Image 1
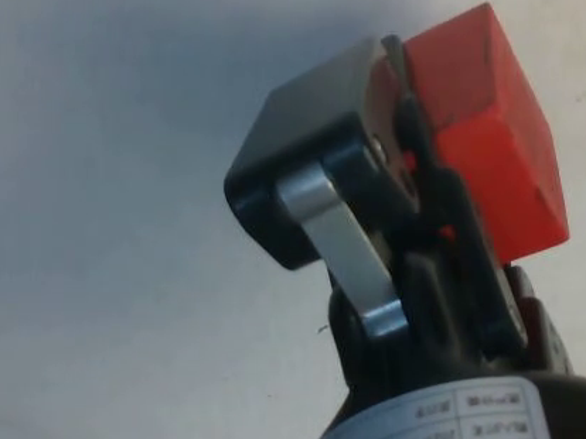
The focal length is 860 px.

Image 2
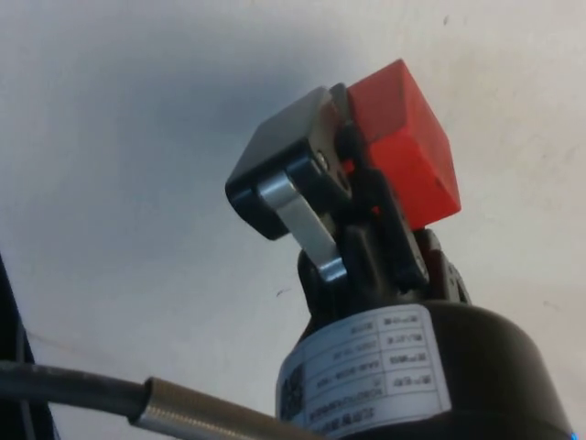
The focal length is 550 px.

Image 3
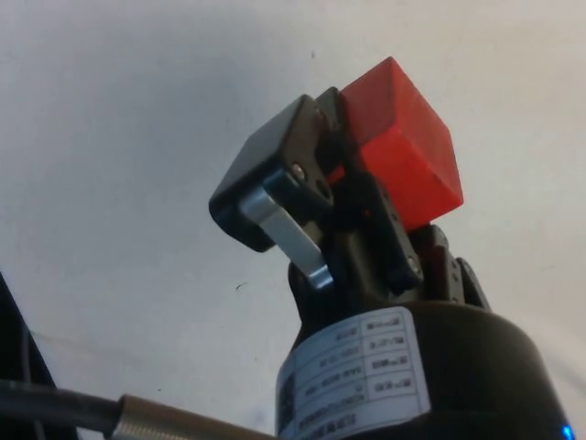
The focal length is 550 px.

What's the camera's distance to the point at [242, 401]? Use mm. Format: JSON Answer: {"estimate_mm": 696}
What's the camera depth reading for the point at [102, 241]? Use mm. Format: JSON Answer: {"estimate_mm": 503}
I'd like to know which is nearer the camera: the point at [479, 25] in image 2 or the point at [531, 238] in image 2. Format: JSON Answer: {"estimate": "point at [479, 25] in image 2"}
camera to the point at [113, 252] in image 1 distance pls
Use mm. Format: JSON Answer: {"estimate_mm": 395}
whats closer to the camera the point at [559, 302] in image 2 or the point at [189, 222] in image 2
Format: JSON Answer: {"estimate": "point at [189, 222] in image 2"}
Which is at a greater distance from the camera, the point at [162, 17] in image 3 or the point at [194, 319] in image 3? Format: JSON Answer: {"estimate": "point at [194, 319] in image 3"}
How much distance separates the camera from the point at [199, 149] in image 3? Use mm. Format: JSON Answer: {"estimate_mm": 438}
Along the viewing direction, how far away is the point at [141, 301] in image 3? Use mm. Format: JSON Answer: {"estimate_mm": 561}
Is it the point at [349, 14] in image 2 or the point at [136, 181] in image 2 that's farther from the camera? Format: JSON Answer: {"estimate": "point at [136, 181] in image 2"}
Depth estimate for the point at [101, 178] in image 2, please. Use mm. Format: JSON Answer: {"estimate_mm": 384}
